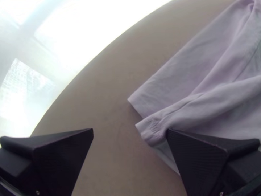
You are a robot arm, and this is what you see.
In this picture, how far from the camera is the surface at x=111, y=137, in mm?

180

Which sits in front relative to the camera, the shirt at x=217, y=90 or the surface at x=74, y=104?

shirt at x=217, y=90

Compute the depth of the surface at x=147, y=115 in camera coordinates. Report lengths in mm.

161

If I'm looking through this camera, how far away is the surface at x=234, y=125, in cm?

10.3

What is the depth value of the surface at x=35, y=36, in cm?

26.1

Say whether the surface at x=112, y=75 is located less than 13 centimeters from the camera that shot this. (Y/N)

N.

